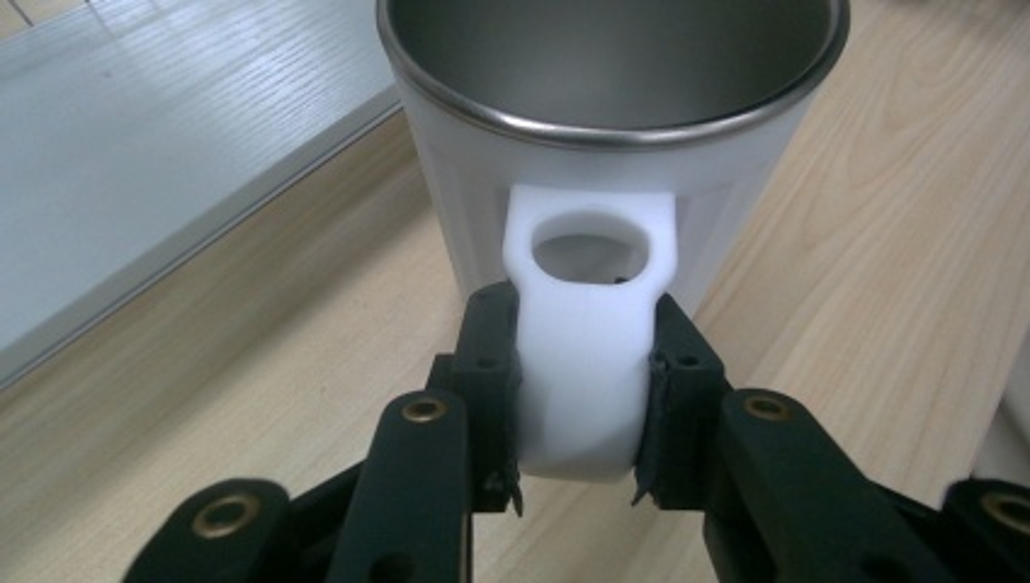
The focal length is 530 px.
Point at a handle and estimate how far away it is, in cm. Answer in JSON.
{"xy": [584, 353], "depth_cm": 7.9}
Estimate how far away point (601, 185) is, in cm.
8.9
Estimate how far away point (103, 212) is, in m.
0.182
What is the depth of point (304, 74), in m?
0.221
